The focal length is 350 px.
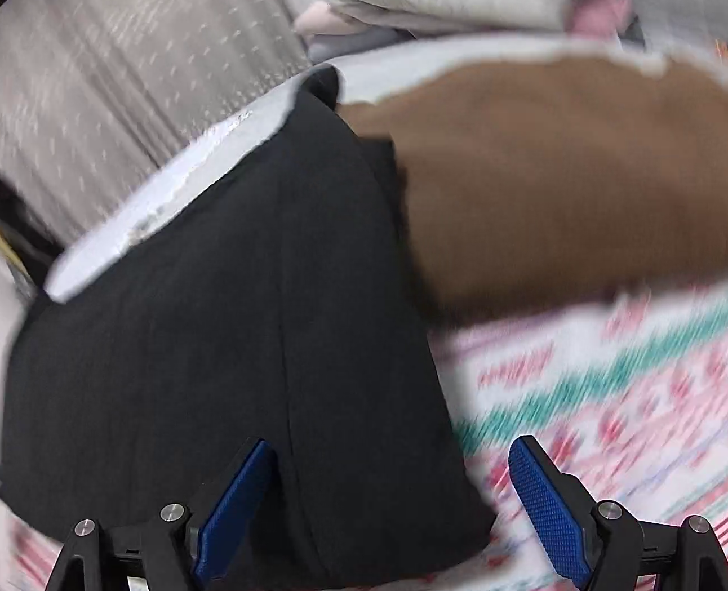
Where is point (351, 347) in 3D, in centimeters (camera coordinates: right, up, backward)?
(-0.5, -2.1, -13.6)

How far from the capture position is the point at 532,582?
89 mm

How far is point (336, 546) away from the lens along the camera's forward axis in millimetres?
98

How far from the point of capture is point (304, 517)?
0.348ft

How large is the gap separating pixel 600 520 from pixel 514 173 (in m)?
0.187

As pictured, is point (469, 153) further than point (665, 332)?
Yes

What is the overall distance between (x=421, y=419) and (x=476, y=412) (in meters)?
0.046

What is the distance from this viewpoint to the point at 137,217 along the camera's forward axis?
0.743 m

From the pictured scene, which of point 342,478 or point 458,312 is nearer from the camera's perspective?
point 342,478

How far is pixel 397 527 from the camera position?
0.326ft

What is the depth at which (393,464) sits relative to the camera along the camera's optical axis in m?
0.112

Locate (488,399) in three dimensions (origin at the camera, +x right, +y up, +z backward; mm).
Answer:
(59, -49, -154)

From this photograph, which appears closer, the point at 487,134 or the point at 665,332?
the point at 665,332

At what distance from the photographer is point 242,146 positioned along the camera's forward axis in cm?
68.6

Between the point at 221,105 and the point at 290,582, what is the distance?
2.391 metres

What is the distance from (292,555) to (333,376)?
0.073 metres

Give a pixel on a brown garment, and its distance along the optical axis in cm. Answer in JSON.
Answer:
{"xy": [588, 188], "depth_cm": 16.1}

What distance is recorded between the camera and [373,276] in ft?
0.496

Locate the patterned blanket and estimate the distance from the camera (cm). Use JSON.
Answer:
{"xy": [644, 402], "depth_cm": 11.8}
